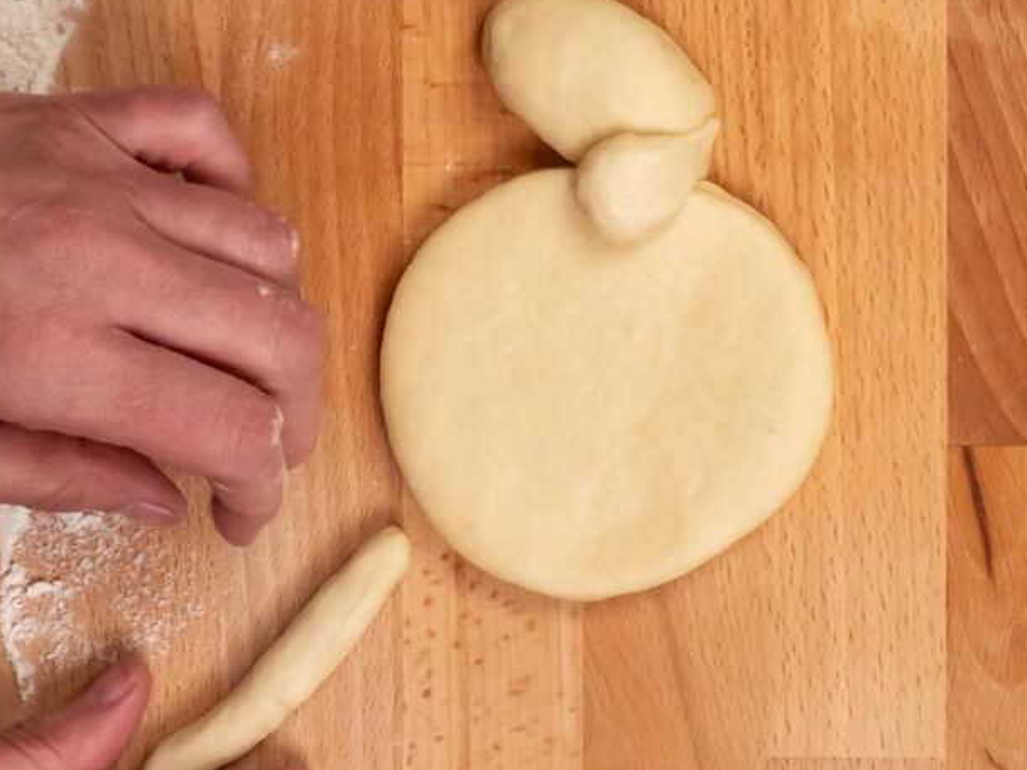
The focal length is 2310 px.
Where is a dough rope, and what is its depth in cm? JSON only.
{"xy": [281, 672], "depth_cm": 51.7}
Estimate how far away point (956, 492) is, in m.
0.53
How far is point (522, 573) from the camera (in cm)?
51.9
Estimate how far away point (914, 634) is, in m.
0.53
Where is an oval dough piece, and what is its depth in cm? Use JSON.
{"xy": [603, 387], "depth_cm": 51.7}
